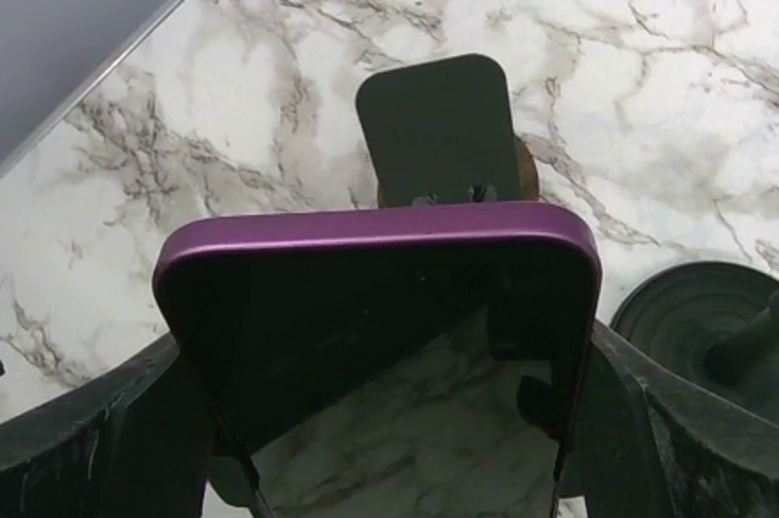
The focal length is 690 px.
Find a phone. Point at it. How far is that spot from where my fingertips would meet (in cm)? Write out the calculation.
Where the fingertips would meet: at (397, 329), depth ≈ 14.9 cm
Phone: at (388, 358), depth ≈ 12.0 cm
Ahead = object depth - fingertip depth = 12.0 - 14.9 = -2.9 cm
Right of the fingertips ≈ 0.0 cm
Down from the fingertips ≈ 0.1 cm
Straight-line distance = √(ahead² + right² + down²) = √((-2.9)² + 0.0² + 0.1²) = 2.9 cm
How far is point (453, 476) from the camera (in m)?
0.153
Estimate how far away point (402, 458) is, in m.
0.147
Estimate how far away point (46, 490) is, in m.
0.077
